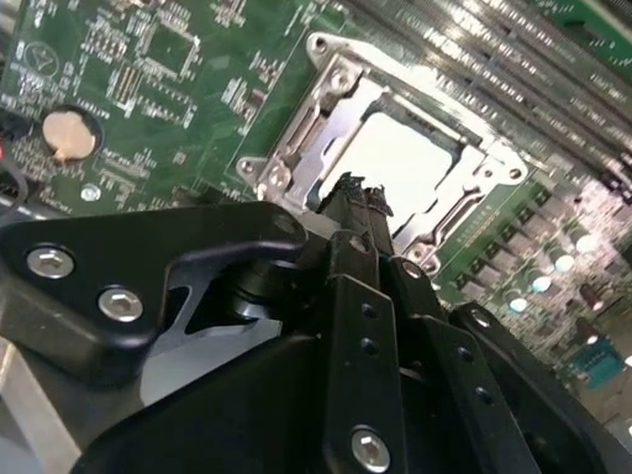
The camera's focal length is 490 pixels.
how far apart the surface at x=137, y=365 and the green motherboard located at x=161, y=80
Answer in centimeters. 14.0 cm.
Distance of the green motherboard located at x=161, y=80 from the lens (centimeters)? 18.3 cm.
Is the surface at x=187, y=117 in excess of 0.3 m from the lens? No.
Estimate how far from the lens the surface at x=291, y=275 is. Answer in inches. 4.3 in.
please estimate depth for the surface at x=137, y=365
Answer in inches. 2.8 in.
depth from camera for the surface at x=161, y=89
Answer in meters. 0.185 m.
